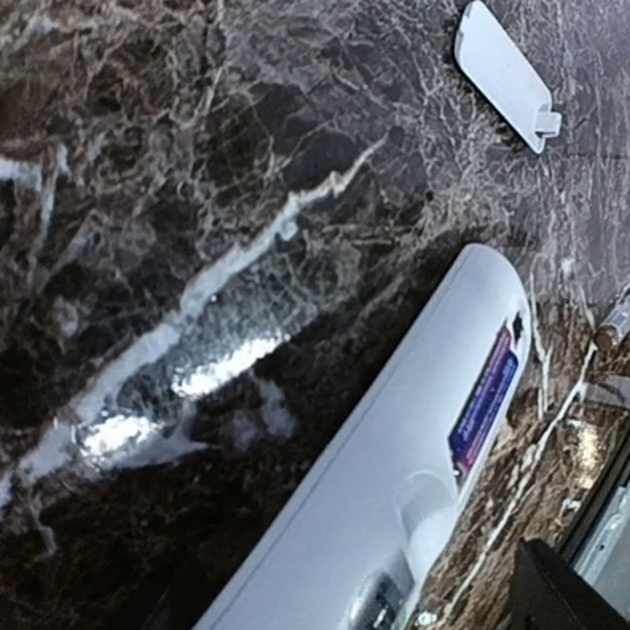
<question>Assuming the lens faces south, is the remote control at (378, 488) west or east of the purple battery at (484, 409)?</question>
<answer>East</answer>
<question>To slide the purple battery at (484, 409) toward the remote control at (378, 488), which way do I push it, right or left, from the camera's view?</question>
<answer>Left</answer>
